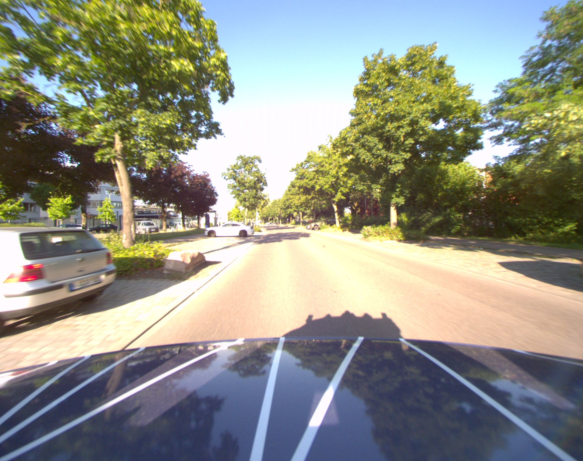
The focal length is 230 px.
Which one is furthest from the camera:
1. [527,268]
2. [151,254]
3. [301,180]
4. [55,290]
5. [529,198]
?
[301,180]

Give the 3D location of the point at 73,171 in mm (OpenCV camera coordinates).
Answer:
(-15765, -4269, 15922)

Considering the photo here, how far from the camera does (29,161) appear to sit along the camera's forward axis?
11779 millimetres

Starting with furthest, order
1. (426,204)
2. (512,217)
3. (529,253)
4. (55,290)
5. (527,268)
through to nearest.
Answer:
(426,204), (512,217), (529,253), (527,268), (55,290)

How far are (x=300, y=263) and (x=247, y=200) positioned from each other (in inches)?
1103

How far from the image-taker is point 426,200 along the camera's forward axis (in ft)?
66.7

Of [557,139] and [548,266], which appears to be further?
[557,139]

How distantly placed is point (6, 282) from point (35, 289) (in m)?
0.28

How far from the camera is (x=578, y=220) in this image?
1213 cm

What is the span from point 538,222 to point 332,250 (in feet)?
37.4

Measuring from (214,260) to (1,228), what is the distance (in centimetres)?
3197

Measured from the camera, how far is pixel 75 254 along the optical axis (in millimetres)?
3936

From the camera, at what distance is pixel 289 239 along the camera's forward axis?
68.2 feet

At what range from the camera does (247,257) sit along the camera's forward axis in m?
10.9

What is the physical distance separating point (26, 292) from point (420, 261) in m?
11.1

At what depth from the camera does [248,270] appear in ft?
26.1

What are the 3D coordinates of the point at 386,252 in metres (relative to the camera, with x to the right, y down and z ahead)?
(4.93, 1.15, 12.43)

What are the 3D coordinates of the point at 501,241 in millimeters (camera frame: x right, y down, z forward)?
(13393, 668, 15469)

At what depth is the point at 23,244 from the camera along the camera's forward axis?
3138 millimetres

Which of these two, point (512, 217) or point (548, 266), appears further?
point (512, 217)

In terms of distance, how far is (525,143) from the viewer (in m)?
17.4

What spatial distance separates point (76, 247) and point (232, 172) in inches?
1221

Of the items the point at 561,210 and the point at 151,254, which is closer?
the point at 151,254
